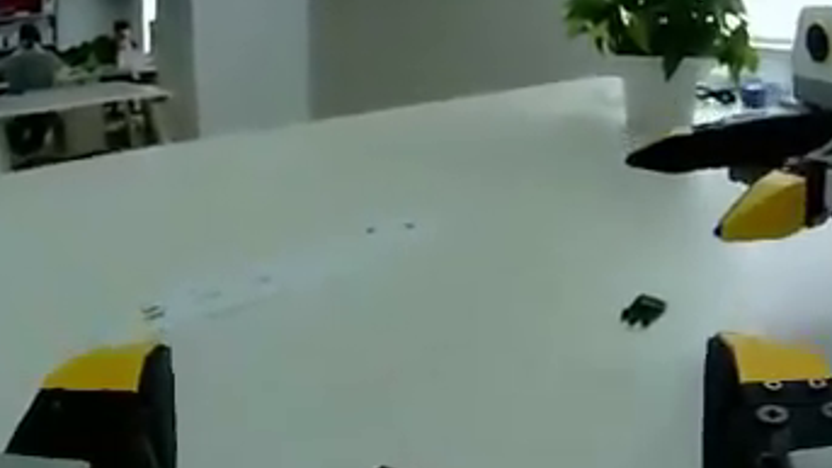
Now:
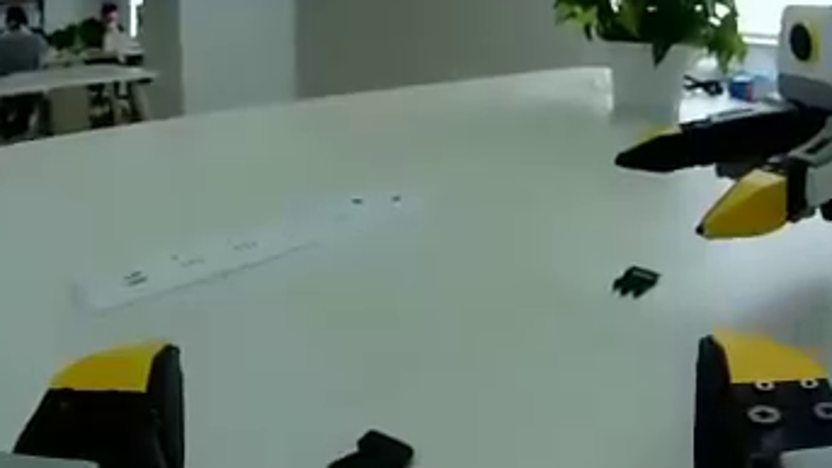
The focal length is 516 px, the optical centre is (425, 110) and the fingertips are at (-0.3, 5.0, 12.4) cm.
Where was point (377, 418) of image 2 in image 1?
[388, 452]
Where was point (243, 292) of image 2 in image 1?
[256, 323]
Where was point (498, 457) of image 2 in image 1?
out of view
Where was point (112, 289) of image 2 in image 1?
[130, 324]
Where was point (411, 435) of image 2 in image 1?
out of view
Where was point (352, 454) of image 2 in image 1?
out of view
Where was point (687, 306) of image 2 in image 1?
[695, 332]
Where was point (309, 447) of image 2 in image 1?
out of view
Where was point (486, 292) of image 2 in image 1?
[496, 322]
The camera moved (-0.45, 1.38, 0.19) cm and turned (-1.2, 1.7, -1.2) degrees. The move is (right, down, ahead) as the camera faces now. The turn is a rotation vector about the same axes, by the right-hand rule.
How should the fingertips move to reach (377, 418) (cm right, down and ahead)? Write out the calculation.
Match in image 1: (388, 452)
Lens distortion: too large to triangulate
Estimated depth ≈ 18.1 cm
Right of the camera ≈ -1.9 cm
Down from the camera ≈ 12.4 cm
Offset = (right, down, depth) - fingertips = (-1.9, 12.4, 18.1) - (-0.3, 5.0, 12.4) = (-1.6, 7.4, 5.7) cm
Would closing now pinch that exact spot? no
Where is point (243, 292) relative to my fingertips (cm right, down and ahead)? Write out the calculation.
Match in image 1: (256, 323)
Lens distortion: too large to triangulate
Estimated depth ≈ 27.8 cm
Right of the camera ≈ -10.7 cm
Down from the camera ≈ 10.7 cm
Offset = (right, down, depth) - fingertips = (-10.7, 10.7, 27.8) - (-0.3, 5.0, 12.4) = (-10.4, 5.7, 15.4) cm
Would closing now pinch that exact spot? no
